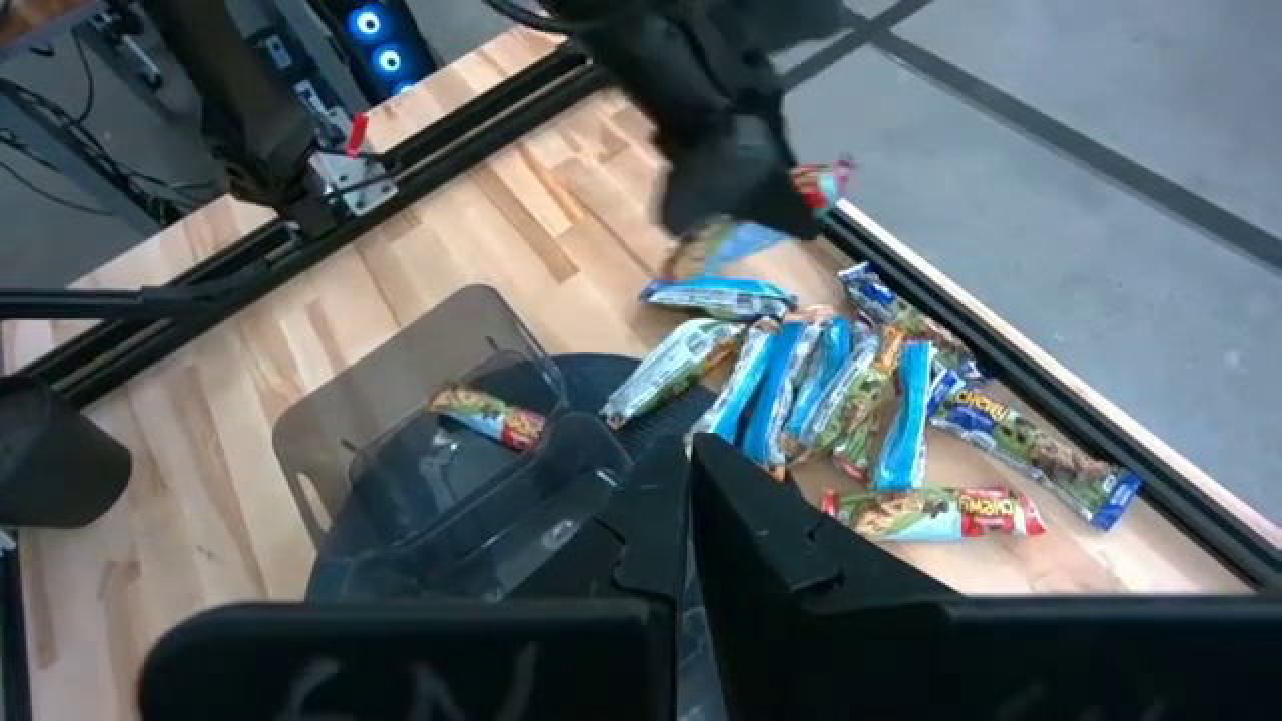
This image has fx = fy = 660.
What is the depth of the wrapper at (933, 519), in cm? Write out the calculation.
Real span ≈ 3.3 cm
Opposite edges: (933, 487), (933, 539)
Span in the image = 539 - 487 = 52 px
Depth = focal length · real span / span in the image = 660 · 3.3 / 52 = 41.9 cm
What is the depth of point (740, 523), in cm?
7.5
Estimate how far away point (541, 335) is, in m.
0.572
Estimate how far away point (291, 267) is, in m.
0.659
